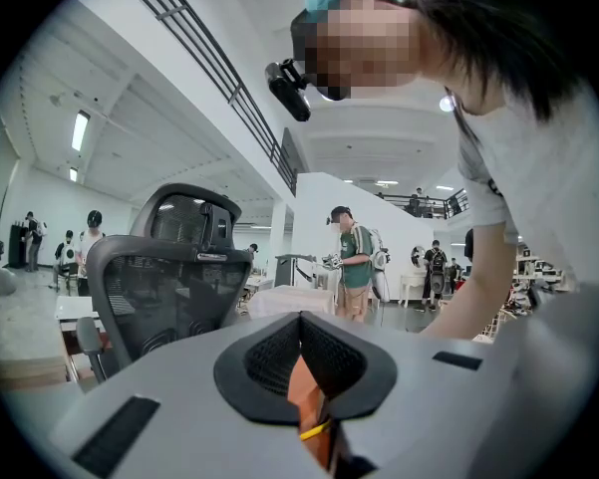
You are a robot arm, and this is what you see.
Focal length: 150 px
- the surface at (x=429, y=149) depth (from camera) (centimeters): 359
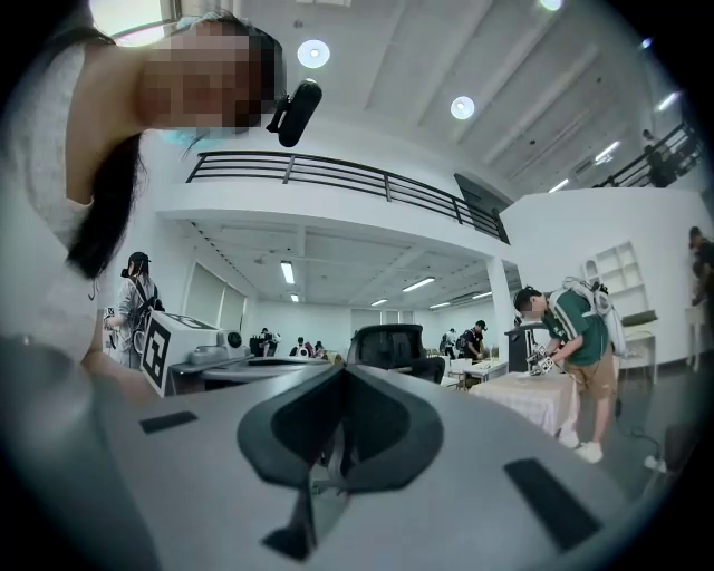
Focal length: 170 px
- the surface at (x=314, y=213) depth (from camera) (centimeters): 179
